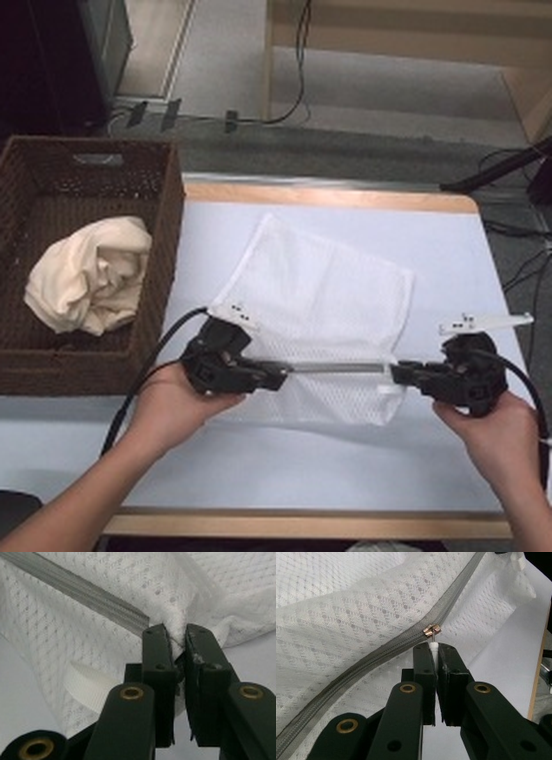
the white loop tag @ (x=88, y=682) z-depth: 15.3 centimetres
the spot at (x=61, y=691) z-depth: 18.0 centimetres
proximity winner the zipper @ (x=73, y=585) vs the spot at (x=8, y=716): The zipper @ (x=73, y=585)
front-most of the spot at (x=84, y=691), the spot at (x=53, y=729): The spot at (x=84, y=691)
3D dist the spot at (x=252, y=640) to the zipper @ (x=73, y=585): 11.2 centimetres
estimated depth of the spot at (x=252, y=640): 17.1 centimetres
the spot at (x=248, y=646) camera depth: 17.1 centimetres
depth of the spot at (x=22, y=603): 18.5 centimetres
